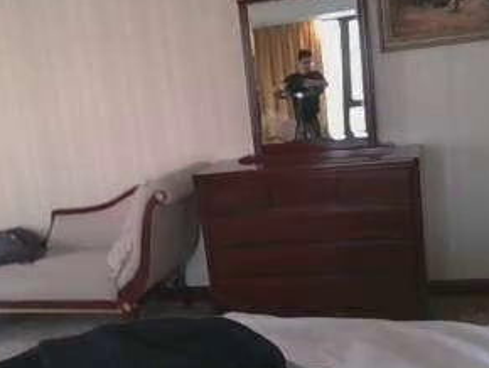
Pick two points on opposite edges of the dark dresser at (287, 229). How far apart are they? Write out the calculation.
Actual size ≈ 112.9 cm
Edges: (203, 226), (422, 234)
Size in pixels = √((422 − 203)² + (234 − 226)²) = 219 px
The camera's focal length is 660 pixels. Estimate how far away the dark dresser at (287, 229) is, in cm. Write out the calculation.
Distance = focal length × actual size / size in pixels = 660 × 112.9 / 219 = 340.2 cm
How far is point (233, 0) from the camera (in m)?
3.679
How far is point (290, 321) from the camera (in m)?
1.970
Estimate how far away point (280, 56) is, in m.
3.639
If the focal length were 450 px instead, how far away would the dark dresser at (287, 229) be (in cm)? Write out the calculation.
Distance = focal length × actual size / size in pixels = 450 × 112.9 / 219 = 232.0 cm
